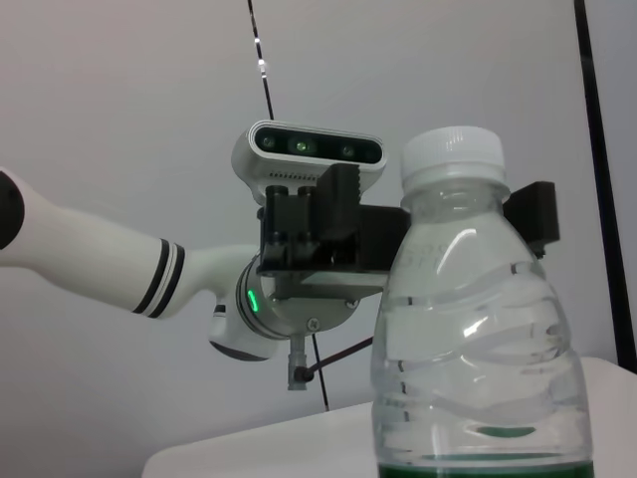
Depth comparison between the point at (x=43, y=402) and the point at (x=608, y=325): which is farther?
the point at (x=608, y=325)
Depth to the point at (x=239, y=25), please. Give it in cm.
about 70.8 centimeters
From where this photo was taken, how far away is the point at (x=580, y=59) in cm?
about 76.0 centimeters
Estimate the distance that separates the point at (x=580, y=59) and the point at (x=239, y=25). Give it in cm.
about 42.3 centimeters
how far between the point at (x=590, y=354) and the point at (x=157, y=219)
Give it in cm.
about 59.9 centimeters
